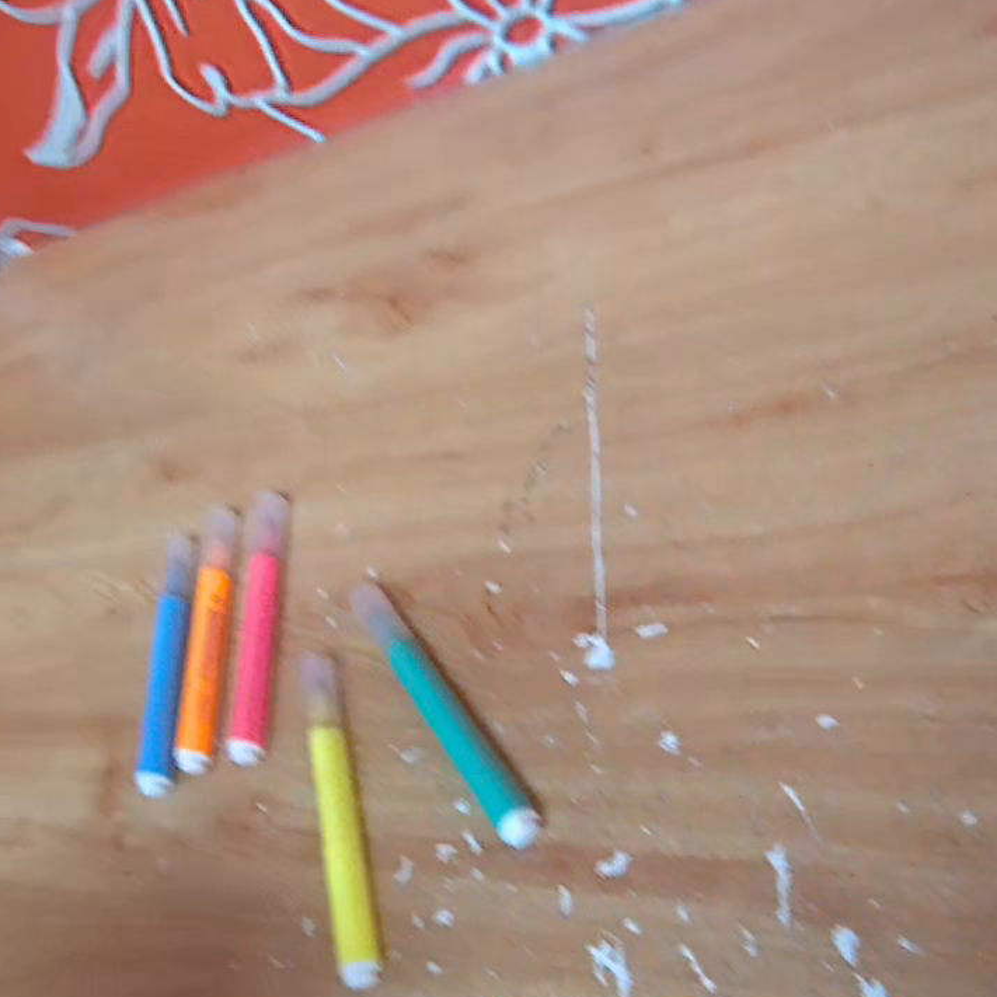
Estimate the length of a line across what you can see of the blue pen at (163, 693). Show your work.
Actual size ≈ 13.7 cm
Endpoints: (153, 797), (181, 533)
Size in pixels = √((181 − 153)² + (797 − 533)²) = 265 px
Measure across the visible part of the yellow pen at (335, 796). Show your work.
Actual size ≈ 13.4 cm
Endpoints: (316, 654), (362, 987)
Size in pixels = √((362 − 316)² + (987 − 654)²) = 336 px
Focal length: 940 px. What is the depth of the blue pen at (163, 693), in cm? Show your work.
Depth = focal length × actual size / size in pixels = 940 × 13.7 / 265 = 48.6 cm
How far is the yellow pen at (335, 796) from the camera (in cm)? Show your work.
Depth = focal length × actual size / size in pixels = 940 × 13.4 / 336 = 37.5 cm
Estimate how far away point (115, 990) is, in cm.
40.3
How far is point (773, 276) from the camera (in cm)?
39.7
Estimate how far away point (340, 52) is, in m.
0.610
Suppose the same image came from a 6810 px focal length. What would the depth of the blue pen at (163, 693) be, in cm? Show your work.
Depth = focal length × actual size / size in pixels = 6810 × 13.7 / 265 = 352.1 cm
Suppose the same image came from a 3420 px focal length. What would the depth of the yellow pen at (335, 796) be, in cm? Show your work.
Depth = focal length × actual size / size in pixels = 3420 × 13.4 / 336 = 136.4 cm
